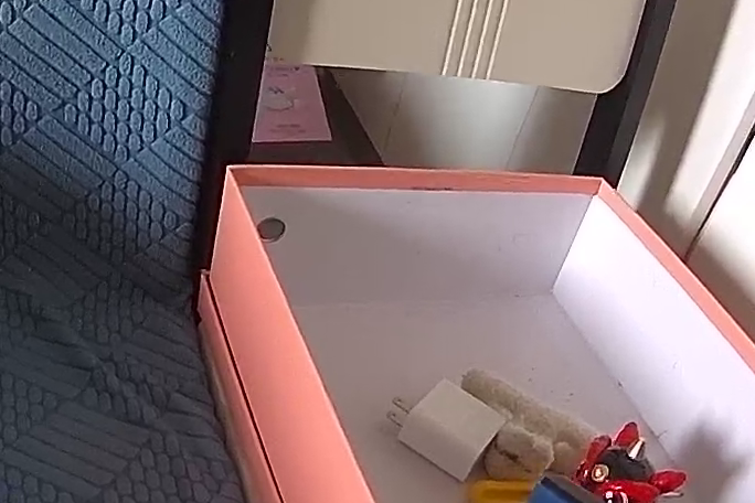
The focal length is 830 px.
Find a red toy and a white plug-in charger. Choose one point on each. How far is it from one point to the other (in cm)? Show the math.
Red toy: pixel (615, 467), depth ≈ 40.0 cm
White plug-in charger: pixel (449, 427), depth ≈ 48.2 cm
Difference in the image plane ≈ 7.4 cm
Depth difference = 48.2 − 40.0 = 8.2 cm
Straight-line distance = √(difference in the image plane² + depth difference²) = √(7.4² + 8.2²) = 11.0 cm
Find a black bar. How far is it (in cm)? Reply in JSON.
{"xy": [615, 114], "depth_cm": 58.9}
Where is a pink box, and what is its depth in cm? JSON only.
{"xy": [387, 282], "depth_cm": 59.6}
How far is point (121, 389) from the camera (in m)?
0.490
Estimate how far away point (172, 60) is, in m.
0.476
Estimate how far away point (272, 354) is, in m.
0.427
